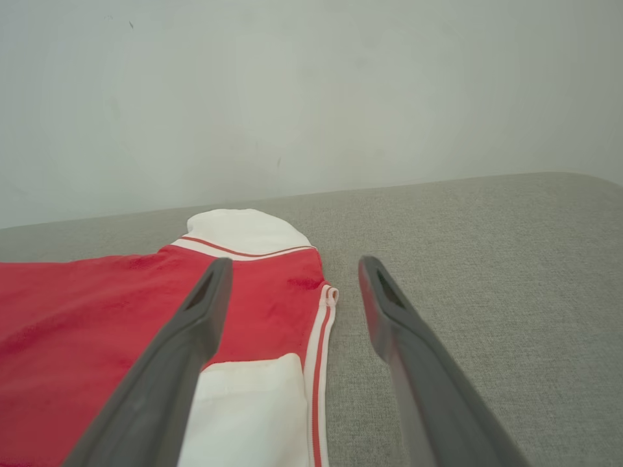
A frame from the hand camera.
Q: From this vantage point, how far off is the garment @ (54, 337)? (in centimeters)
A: 24.0
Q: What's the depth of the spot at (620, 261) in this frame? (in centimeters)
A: 24.9
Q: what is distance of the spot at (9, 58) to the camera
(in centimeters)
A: 48.5
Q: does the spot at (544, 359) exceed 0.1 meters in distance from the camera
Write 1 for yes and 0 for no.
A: 1
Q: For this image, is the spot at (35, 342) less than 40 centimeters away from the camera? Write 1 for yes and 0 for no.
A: 1
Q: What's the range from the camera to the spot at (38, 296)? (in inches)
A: 11.3
